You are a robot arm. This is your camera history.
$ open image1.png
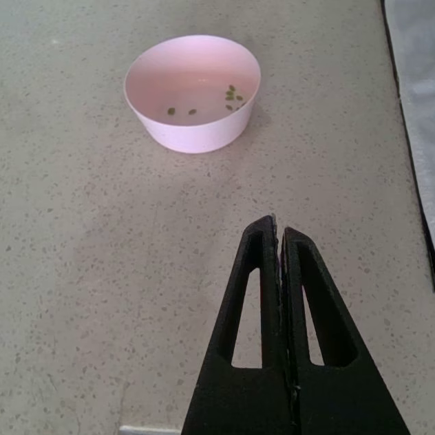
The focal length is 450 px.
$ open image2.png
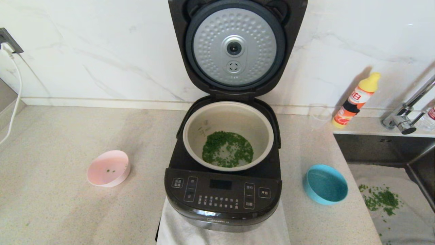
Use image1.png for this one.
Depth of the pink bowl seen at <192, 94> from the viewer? 17.7 in.
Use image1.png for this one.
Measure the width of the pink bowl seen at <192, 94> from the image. 4.8 in.
